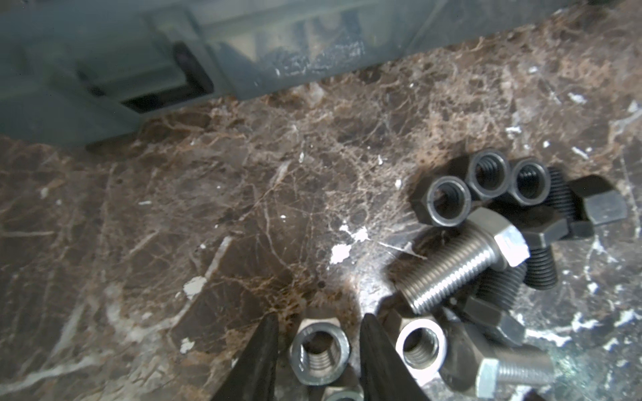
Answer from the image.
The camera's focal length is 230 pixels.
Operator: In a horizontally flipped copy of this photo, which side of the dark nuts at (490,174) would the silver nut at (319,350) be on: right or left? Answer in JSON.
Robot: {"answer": "right"}
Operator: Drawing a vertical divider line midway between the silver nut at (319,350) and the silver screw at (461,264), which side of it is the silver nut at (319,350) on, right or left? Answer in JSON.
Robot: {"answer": "left"}
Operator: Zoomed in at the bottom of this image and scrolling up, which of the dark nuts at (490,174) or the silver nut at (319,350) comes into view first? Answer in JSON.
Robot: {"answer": "the silver nut"}
